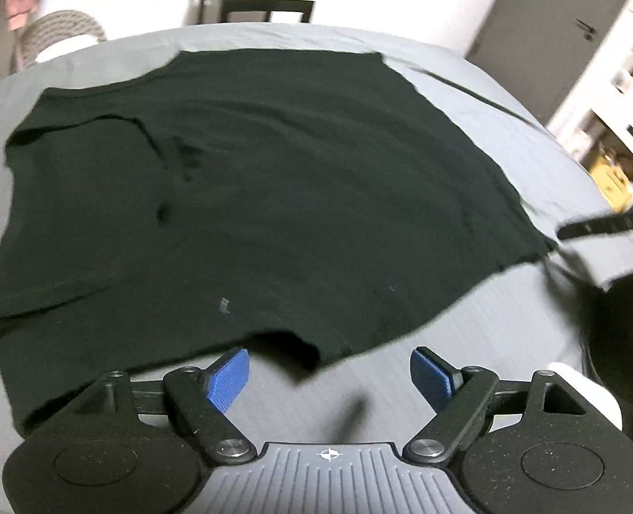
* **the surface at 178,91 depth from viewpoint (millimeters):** 282
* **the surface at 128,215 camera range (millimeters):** 192
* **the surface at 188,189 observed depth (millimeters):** 213
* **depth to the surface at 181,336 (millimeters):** 158
